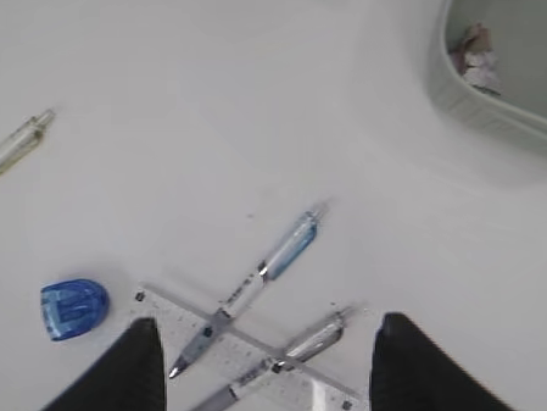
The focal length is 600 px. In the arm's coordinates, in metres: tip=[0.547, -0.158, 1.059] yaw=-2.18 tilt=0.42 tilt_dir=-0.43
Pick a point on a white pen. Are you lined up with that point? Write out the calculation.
White pen: at (27, 138)
Where the gripper would land: (289, 240)
Gap right in the image: about -0.177 m
Gap up in the image: about 0.069 m
Image right, in the arm's axes = (cos(yaw), sin(yaw)) = (cos(-2.18), sin(-2.18)) = (-0.572, -0.820)
Image up, in the arm's axes = (-sin(yaw), cos(yaw)) = (0.820, -0.572)
Move = gap right * image right + gap up * image up = -0.177 * (-0.572, -0.820) + 0.069 * (0.820, -0.572) = (0.158, 0.106) m
Goal = tip + move = (0.547, -0.158) + (0.158, 0.106) = (0.705, -0.052) m
Length of the move = sqrt(0.158^2 + 0.106^2) = 0.190 m
Lined up (within 0.02 m)? 0.190 >= 0.02, so no
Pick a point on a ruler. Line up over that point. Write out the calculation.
Ruler: at (303, 389)
Where the gripper would land: (289, 240)
Gap right in the image: about 0.009 m
Gap up in the image: about -0.095 m
Image right, in the arm's axes = (cos(yaw), sin(yaw)) = (cos(-2.18), sin(-2.18)) = (-0.572, -0.820)
Image up, in the arm's axes = (-sin(yaw), cos(yaw)) = (0.820, -0.572)
Move = gap right * image right + gap up * image up = 0.009 * (-0.572, -0.820) + (-0.095) * (0.820, -0.572) = (-0.083, 0.047) m
Goal = tip + move = (0.547, -0.158) + (-0.083, 0.047) = (0.464, -0.111) m
Length of the move = sqrt((-0.083)^2 + 0.047^2) = 0.095 m
Lined up before the move (within 0.02 m)? 0.095 >= 0.02, so no
